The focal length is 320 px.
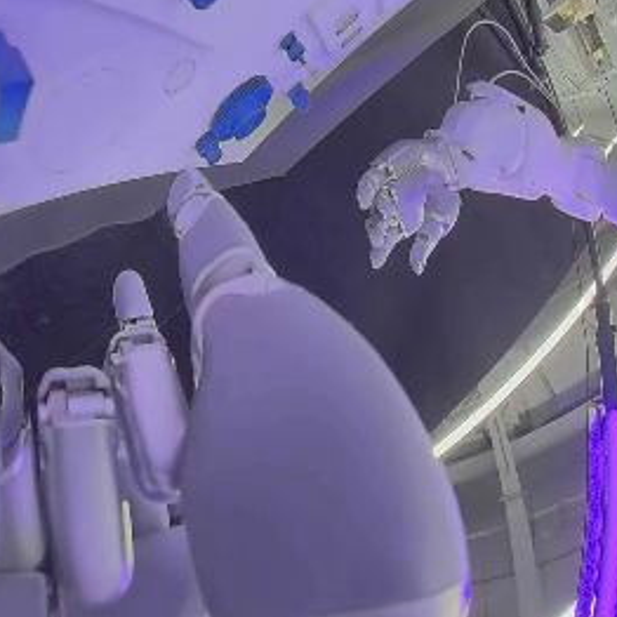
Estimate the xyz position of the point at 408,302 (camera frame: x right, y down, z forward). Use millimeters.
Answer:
(371, -20, 1168)

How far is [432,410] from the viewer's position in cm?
130.7

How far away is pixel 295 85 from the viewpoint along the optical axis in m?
0.320

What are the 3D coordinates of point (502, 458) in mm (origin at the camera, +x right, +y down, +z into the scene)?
(1641, 918, 2311)

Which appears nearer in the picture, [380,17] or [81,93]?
[81,93]

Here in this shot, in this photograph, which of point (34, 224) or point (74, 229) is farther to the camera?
point (74, 229)

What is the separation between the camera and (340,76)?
1.332 feet

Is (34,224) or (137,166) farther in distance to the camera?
(137,166)

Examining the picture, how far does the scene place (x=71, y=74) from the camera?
9.5cm

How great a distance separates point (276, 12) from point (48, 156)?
15.8cm

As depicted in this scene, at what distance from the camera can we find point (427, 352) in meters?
1.239

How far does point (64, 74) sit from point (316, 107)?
430 mm

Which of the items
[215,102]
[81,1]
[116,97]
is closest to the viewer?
[81,1]

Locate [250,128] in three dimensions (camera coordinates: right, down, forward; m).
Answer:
(-0.047, -0.132, 0.269)

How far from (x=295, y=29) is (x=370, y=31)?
0.518ft

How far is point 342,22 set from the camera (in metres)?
0.238

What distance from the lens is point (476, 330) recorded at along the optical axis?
1283 millimetres

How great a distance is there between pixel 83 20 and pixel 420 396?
136.1cm

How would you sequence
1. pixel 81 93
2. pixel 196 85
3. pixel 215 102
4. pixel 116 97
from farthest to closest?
1. pixel 215 102
2. pixel 196 85
3. pixel 116 97
4. pixel 81 93

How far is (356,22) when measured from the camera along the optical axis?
0.256 metres

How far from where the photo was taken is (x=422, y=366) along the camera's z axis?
124.6 centimetres

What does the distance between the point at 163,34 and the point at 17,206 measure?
110 mm

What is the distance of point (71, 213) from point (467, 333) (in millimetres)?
1379
